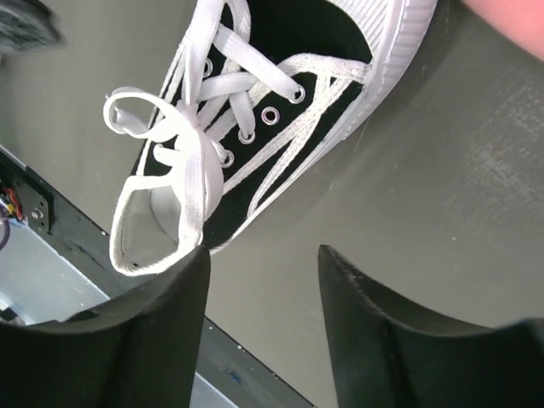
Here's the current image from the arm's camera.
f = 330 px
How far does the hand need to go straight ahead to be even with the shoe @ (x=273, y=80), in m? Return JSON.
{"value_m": 0.054}

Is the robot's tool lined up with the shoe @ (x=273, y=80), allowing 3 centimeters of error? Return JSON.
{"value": false}

